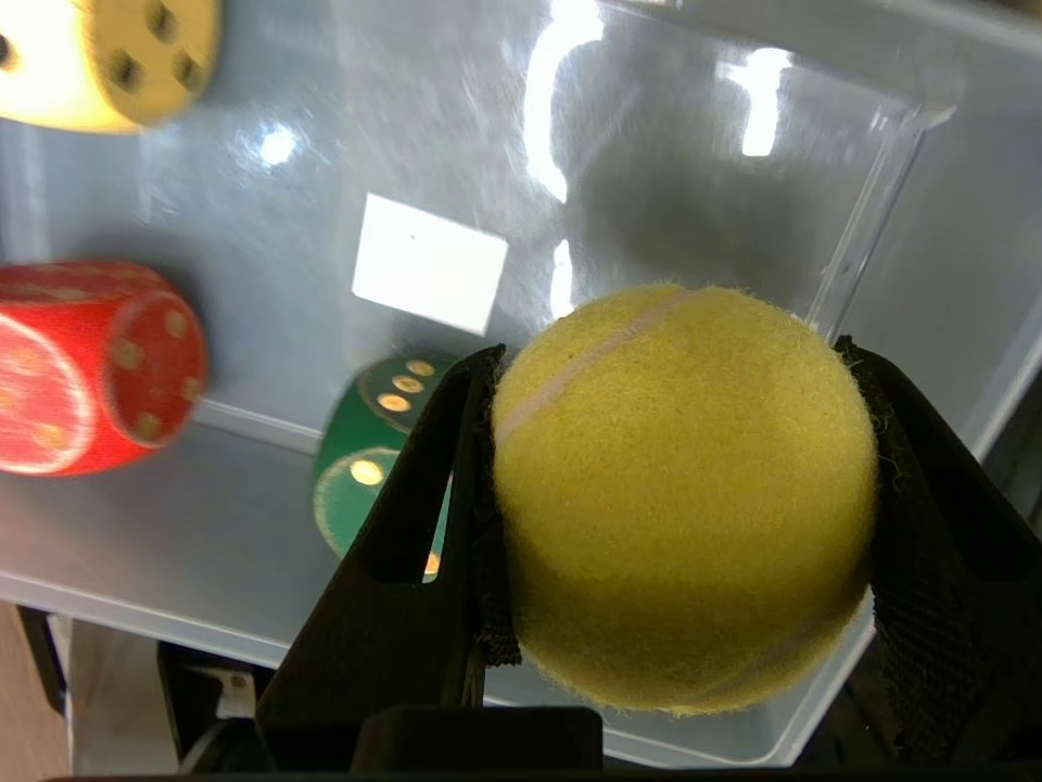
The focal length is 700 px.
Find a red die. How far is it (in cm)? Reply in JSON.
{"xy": [58, 345], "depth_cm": 17.2}
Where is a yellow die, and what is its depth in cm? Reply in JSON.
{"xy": [91, 66], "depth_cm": 13.7}
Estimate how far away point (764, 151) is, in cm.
18.7
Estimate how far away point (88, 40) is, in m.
0.135
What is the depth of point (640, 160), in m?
0.191
